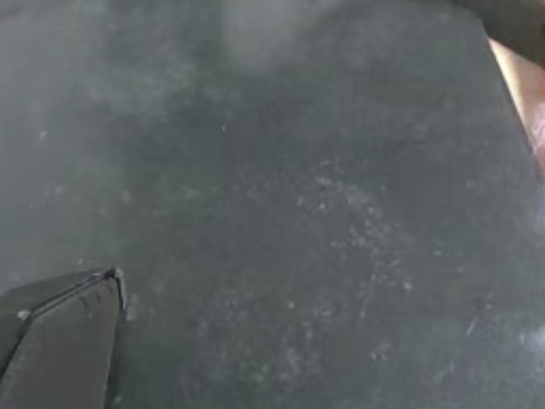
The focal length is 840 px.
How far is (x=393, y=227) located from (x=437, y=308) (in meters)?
0.01

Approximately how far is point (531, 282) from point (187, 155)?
5.1cm

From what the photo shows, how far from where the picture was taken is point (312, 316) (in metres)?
0.11

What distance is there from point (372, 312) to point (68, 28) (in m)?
0.07

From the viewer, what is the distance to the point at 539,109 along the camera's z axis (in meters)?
0.12

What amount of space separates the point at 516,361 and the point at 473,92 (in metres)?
0.04

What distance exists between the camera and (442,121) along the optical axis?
119 millimetres

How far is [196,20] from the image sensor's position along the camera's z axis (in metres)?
0.13

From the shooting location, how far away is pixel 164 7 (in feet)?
0.44

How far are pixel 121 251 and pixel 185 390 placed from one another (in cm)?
2.3

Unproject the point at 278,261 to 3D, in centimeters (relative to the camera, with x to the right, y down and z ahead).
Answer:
(0.1, 0.8, 11.3)

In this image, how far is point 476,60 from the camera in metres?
0.12

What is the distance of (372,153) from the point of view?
0.389 feet

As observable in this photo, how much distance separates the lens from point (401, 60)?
126 mm

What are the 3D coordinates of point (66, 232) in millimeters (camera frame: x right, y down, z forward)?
(-28, 4, 118)

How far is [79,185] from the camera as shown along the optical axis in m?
0.12

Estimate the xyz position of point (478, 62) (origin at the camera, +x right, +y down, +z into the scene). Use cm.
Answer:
(3.1, -2.1, 12.3)
